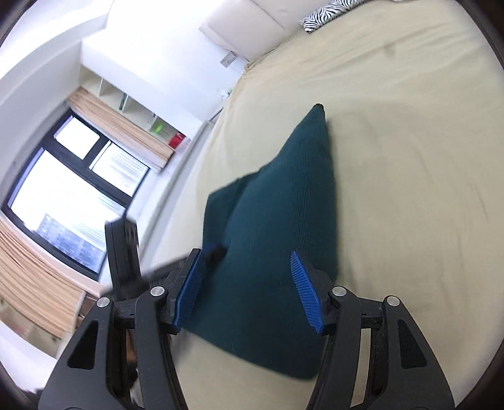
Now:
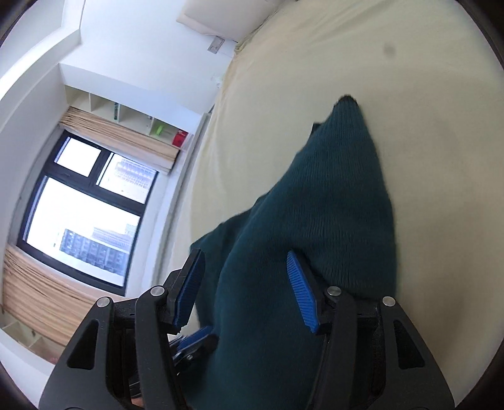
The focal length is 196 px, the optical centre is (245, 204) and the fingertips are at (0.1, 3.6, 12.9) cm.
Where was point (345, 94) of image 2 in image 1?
[319, 103]
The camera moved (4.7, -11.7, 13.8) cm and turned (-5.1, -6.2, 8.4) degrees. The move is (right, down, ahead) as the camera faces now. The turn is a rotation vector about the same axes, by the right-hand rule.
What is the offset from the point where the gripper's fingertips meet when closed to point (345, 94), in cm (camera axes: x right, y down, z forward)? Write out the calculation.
In image 1: (319, 103)
Lens distortion: too large to triangulate
Estimated depth ≈ 14.7 cm
Right of the camera ≈ 9.5 cm
Down from the camera ≈ -10.5 cm
From the fingertips = (right, down, depth) − fingertips = (9.5, -10.5, 14.7) − (0.1, 3.6, 12.9) = (9.4, -14.1, 1.8) cm
Would the fingertips close on that exact spot? no
